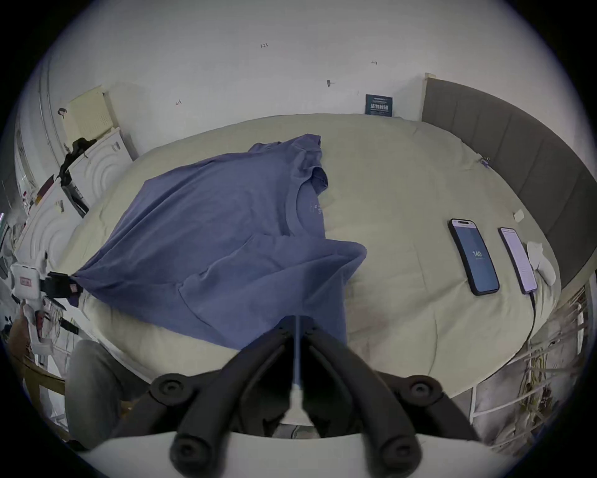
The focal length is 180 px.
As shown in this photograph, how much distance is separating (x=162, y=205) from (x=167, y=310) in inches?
10.44

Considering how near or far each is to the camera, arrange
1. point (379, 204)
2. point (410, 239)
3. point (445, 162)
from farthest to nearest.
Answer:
point (445, 162), point (379, 204), point (410, 239)

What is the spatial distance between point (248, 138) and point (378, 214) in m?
0.578

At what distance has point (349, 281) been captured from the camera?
21.3 centimetres

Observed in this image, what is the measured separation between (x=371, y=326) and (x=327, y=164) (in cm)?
35.1

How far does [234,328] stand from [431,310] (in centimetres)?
25.5

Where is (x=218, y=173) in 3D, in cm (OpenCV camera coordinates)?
(-20.2, -16.6, 39.8)

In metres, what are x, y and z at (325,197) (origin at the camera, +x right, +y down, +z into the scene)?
(0.048, -0.077, 0.316)

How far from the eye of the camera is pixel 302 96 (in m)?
0.814

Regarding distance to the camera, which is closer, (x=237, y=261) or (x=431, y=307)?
(x=431, y=307)

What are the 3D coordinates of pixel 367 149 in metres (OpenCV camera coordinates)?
(0.196, -0.257, 0.441)

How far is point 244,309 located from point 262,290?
35mm

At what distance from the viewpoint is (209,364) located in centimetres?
17.2

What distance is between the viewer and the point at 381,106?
0.809 m

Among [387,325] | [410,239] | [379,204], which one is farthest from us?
[379,204]

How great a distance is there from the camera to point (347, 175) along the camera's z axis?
35.6cm

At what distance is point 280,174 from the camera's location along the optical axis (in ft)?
1.175

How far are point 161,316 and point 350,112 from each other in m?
1.233

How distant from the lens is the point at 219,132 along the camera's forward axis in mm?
783

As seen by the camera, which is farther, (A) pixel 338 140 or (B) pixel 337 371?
(A) pixel 338 140

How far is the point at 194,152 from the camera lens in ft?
1.952

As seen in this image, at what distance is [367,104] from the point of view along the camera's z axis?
814mm

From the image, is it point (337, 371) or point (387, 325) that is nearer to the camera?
point (337, 371)
